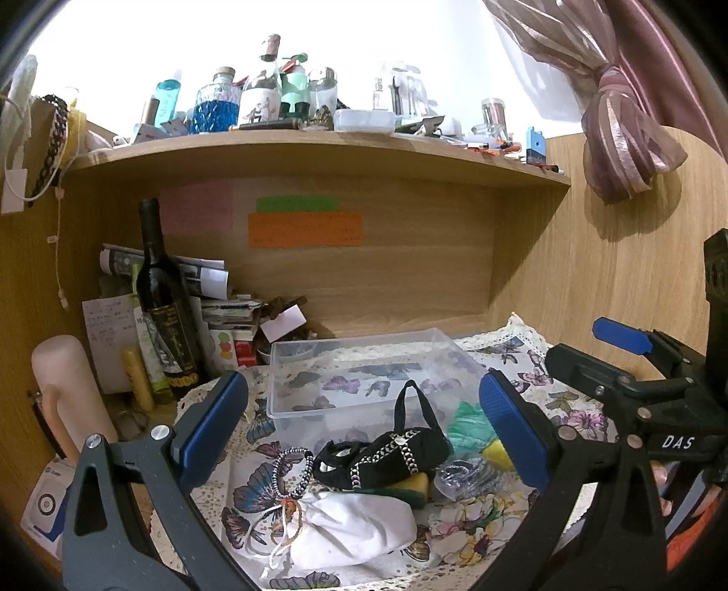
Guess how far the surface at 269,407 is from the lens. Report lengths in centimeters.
24.7 cm

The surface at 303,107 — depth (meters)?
0.315 m

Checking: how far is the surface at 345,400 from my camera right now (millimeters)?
371 mm

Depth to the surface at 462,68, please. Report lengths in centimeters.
48.0 cm

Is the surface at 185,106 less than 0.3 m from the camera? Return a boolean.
False

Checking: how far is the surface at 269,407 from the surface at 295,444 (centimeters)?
5.2 cm

